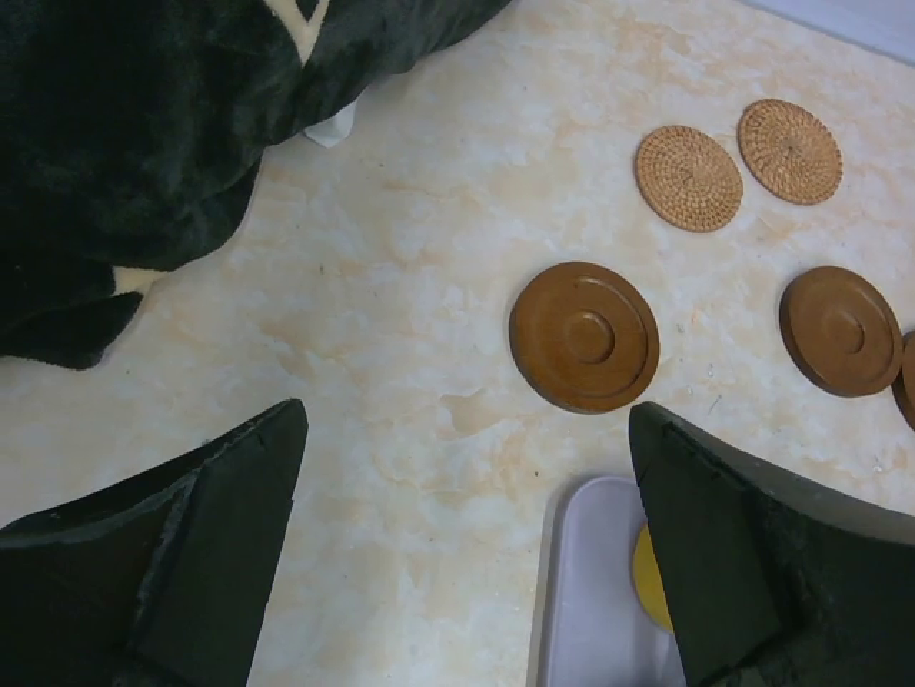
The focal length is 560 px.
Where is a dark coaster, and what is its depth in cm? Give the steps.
Position in the image: (584, 337)
Endpoints: (529, 284), (639, 394)
Apparent size = √((639 − 529)² + (394 − 284)²) = 156 px
Physical size ≈ 10.7 cm
Distance from the camera = focal length × physical size ÷ apparent size = 560 × 10.7 ÷ 156 = 38.4 cm
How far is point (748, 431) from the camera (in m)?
0.407
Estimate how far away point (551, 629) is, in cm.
33.1
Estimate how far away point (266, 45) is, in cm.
23.4
